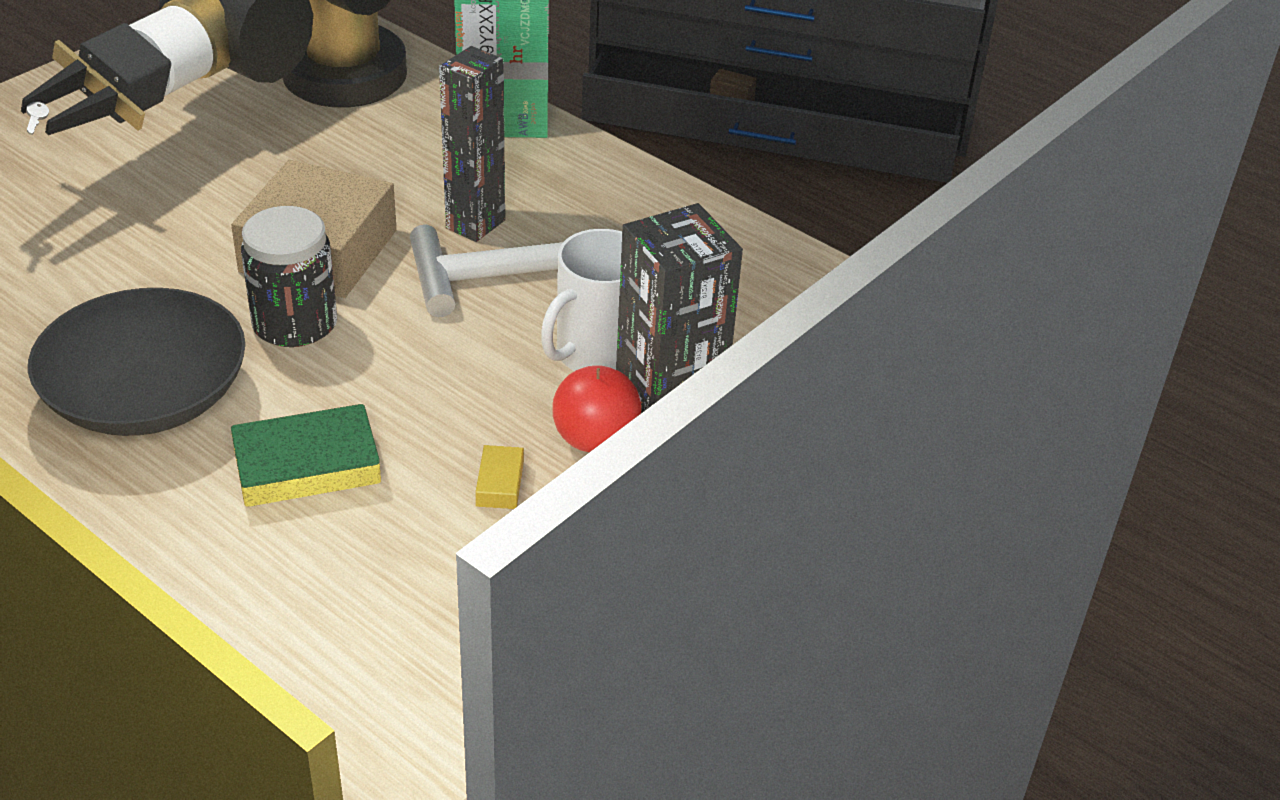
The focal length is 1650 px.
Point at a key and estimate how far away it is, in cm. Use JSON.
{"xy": [36, 114], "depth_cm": 149.1}
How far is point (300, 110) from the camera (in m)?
1.772
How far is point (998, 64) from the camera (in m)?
3.642
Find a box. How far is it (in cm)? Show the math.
Pixel: (473, 142)
Endpoints: (471, 46), (473, 240)
Size in pixels = √((473 − 471)² + (240 − 46)²) = 194 px
Physical size ≈ 19.0 cm
Depth = focal length × physical size ÷ size in pixels = 1650 × 19.0 ÷ 194 = 161.6 cm
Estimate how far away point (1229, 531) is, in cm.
258.8
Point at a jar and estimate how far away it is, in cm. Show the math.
Pixel: (288, 276)
Endpoints: (279, 206), (299, 346)
Size in pixels = √((299 − 279)² + (346 − 206)²) = 141 px
Physical size ≈ 12.4 cm
Depth = focal length × physical size ÷ size in pixels = 1650 × 12.4 ÷ 141 = 145.1 cm
